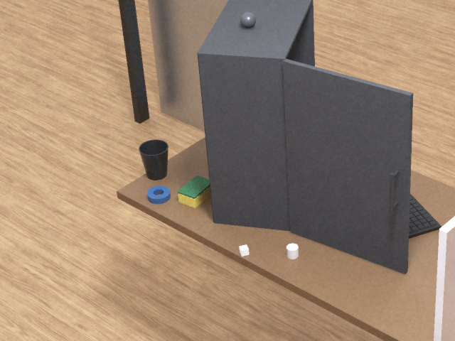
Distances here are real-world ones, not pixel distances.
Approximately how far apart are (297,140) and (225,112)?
208 mm

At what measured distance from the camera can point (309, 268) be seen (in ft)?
9.635

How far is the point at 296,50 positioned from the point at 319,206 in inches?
19.81

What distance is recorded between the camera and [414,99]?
16.397 feet

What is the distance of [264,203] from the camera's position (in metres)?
3.047

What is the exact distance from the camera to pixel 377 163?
2.747m

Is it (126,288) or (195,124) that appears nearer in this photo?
(126,288)

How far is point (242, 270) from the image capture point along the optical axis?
159.63 inches

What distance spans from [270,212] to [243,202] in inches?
3.20

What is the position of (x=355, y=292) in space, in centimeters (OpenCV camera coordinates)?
(33.5, 32.0, 284.1)

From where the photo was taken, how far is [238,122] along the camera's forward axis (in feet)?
9.568

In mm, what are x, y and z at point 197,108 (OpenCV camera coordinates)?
(-132, -278, 4841)

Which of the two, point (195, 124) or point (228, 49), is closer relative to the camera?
point (228, 49)

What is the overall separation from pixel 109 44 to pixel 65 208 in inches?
57.64

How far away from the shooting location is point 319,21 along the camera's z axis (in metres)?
5.731

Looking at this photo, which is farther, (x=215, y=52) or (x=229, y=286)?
(x=229, y=286)

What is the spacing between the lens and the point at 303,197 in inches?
116.82
